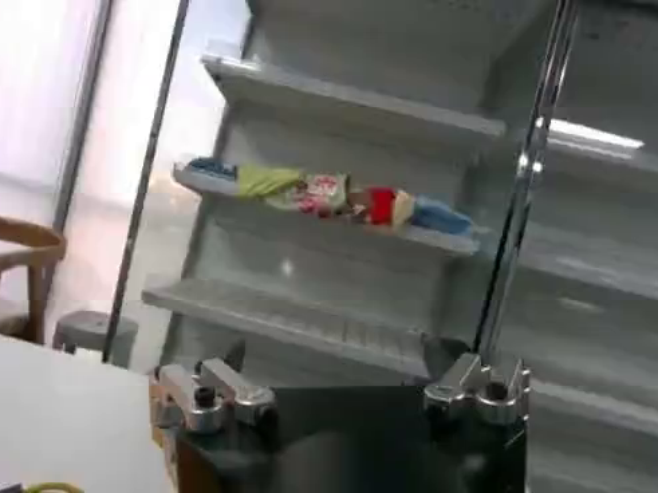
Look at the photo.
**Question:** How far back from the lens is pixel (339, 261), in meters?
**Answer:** 1.590 meters

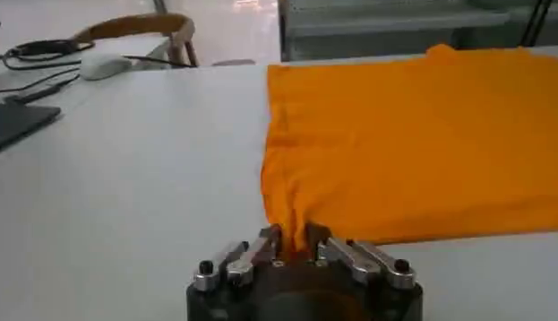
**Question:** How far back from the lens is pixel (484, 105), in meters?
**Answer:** 0.394 meters

